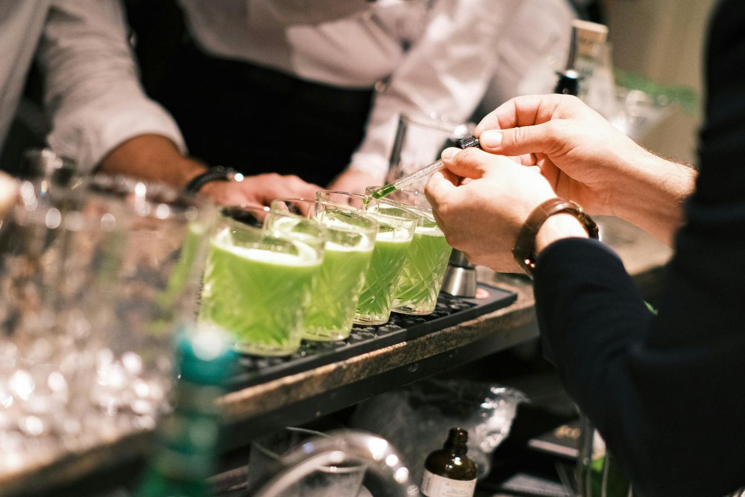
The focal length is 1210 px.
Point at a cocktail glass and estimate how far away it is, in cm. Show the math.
Location: (261, 279)
Endpoints: (253, 353), (268, 209)
Size in pixels = √((268 - 253)² + (353 - 209)²) = 145 px
Real size ≈ 9.5 cm
Depth = focal length × real size / size in pixels = 1210 × 9.5 / 145 = 79.3 cm
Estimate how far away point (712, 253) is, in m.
0.68
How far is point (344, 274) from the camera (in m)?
0.83
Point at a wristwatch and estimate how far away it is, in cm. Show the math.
Location: (537, 221)
Endpoints: (513, 253), (580, 206)
Size in pixels = √((580 - 513)² + (253 - 206)²) = 82 px
Real size ≈ 5.6 cm
Depth = focal length × real size / size in pixels = 1210 × 5.6 / 82 = 82.6 cm
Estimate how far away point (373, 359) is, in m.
0.86
